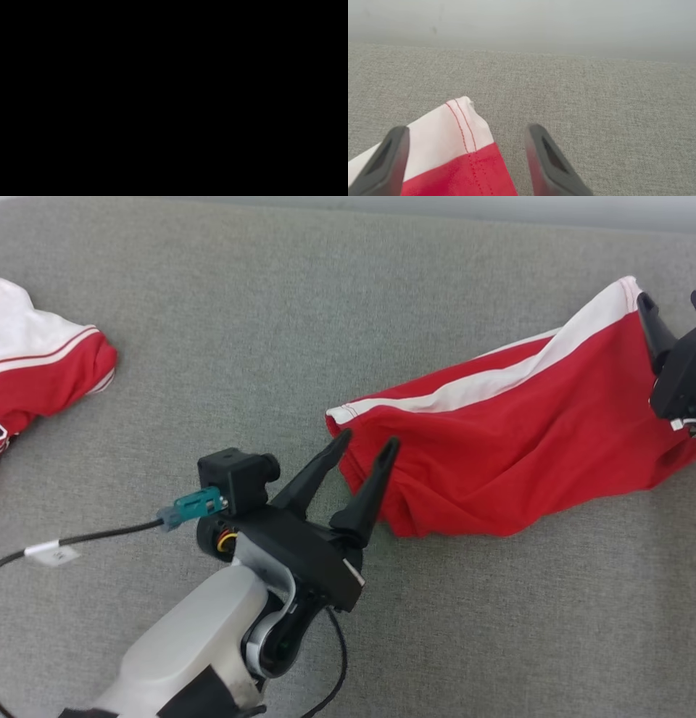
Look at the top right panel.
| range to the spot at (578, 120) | 7.6 inches |
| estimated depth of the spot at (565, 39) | 15.1 inches |
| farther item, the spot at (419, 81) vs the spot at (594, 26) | the spot at (594, 26) |
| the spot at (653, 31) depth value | 14.4 inches |
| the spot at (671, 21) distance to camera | 13.9 inches |
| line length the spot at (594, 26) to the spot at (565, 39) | 1.4 inches |
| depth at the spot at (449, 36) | 15.6 inches |
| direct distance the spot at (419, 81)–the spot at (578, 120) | 4.6 inches |
